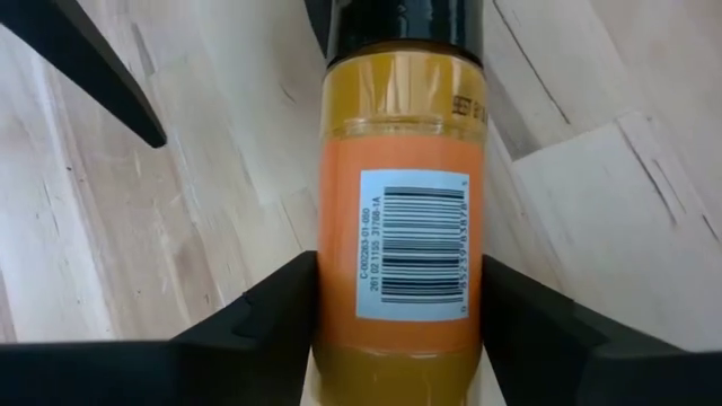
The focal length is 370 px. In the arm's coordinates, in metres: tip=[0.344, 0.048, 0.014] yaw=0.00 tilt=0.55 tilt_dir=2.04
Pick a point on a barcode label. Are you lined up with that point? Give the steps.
Barcode label: pixel (412, 245)
Where the gripper would land: (398, 267)
Error right in the image ≈ 0.009 m
Error up in the image ≈ 0.006 m
Image right, in the arm's axes = (cos(yaw), sin(yaw)) = (cos(0.00), sin(0.00)) = (1.000, 0.000)
Image up, in the arm's axes = (-sin(yaw), cos(yaw)) = (0.000, 1.000)
Move = error right * image right + error up * image up = 0.009 * (1.000, 0.000) + 0.006 * (0.000, 1.000) = (0.009, 0.006) m
New position = tip + move = (0.344, 0.048) + (0.009, 0.006) = (0.353, 0.054) m
Distance to move = sqrt(0.009^2 + 0.006^2) = 0.011 m
Lined up (within 0.02 m)? 0.011 < 0.02, so yes
